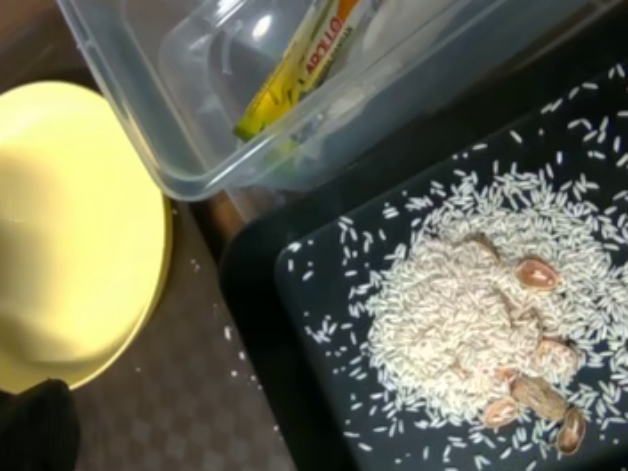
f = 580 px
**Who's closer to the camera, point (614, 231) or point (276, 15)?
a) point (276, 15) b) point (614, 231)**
b

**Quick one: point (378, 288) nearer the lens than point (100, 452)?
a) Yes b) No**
a

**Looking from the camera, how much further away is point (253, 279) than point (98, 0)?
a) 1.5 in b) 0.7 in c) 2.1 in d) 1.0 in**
c

